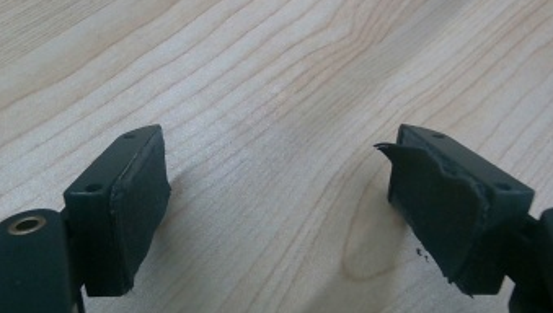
**I'd like the distance from the camera to point column 221, row 70. Measure in cm. Answer in JSON.**
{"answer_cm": 12.7}

**Looking at this photo, what's the depth of point column 542, row 185? Measure in cm. Answer in JSON.**
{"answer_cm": 11.6}

**Please tell me the depth of point column 473, row 227 as seen from the camera. Measure in cm. Answer in JSON.**
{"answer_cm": 6.9}

**Of the two, point column 255, row 269 and point column 517, row 70, which one is farther back? Answer in JSON.**
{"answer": "point column 517, row 70"}

